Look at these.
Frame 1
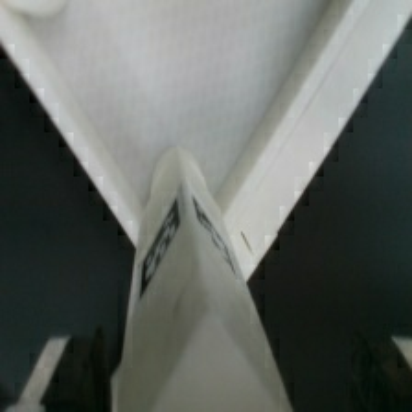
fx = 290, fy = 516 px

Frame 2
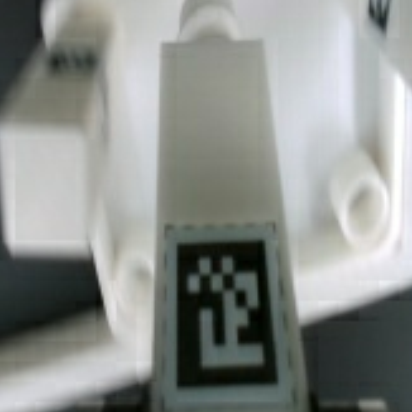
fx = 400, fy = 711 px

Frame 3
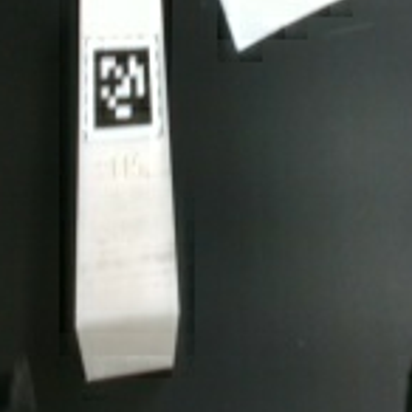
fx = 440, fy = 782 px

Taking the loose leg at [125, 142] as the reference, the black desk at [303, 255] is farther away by 0.029m.
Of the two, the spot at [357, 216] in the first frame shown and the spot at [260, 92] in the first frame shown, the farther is the spot at [357, 216] in the first frame shown.
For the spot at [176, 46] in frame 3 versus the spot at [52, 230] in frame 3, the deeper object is the spot at [176, 46] in frame 3.
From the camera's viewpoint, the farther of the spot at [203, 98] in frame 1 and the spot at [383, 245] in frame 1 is the spot at [383, 245] in frame 1.
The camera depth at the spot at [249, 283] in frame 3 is 0.176m.
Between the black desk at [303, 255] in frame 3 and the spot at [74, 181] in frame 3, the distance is 0.095m.
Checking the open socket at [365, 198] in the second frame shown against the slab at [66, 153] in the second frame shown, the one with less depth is the slab.
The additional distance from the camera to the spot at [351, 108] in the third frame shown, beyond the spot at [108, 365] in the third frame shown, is 0.050m.
